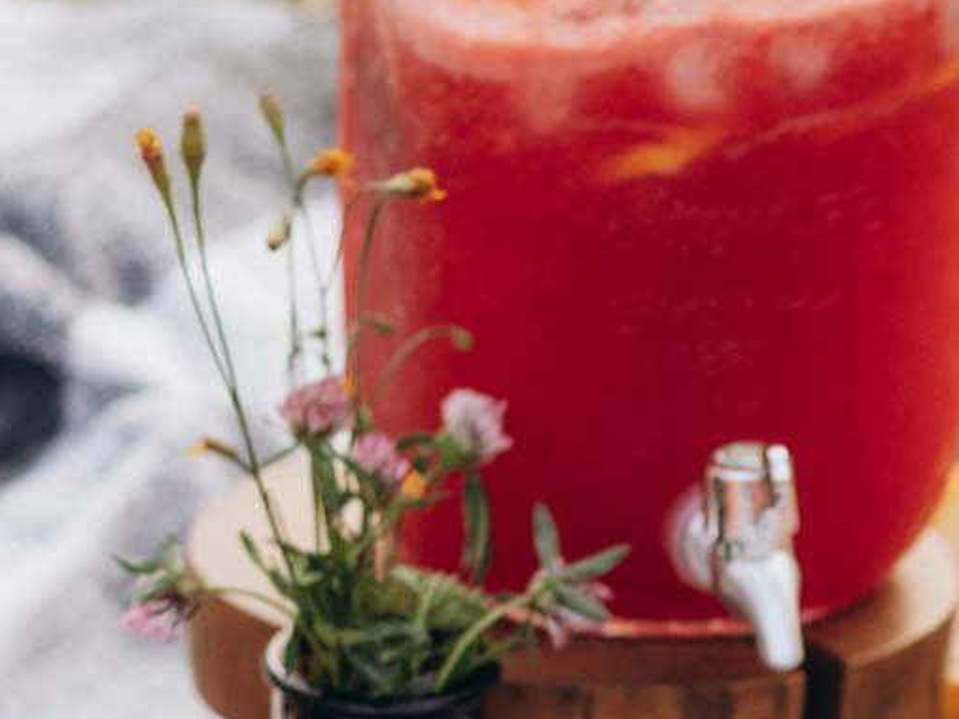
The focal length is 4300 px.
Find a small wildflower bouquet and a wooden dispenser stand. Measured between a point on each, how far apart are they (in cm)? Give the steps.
Small wildflower bouquet: at (358, 470), depth ≈ 102.4 cm
Wooden dispenser stand: at (636, 683), depth ≈ 110.9 cm
Gap in the image plane ≈ 7.7 cm
Depth gap = 110.9 − 102.4 = 8.5 cm
Distance = √(gap in the image plane² + depth gap²) = √(7.7² + 8.5²) = 11.5 cm
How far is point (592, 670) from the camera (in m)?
1.113
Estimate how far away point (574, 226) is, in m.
1.071
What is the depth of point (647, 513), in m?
1.107
